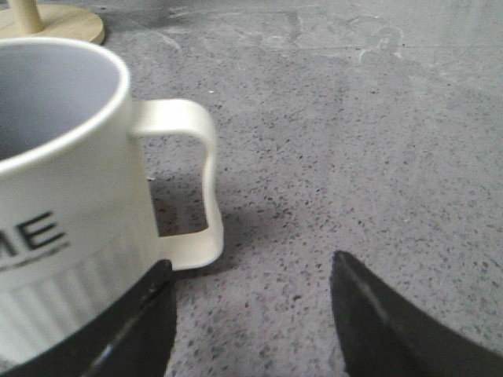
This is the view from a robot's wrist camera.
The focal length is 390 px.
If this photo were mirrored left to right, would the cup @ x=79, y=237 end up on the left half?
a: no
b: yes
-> a
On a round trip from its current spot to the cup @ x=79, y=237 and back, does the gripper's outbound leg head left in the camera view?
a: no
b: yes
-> b
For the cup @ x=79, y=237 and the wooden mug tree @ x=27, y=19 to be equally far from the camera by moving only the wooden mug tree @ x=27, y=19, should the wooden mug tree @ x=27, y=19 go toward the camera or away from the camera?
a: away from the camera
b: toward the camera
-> b
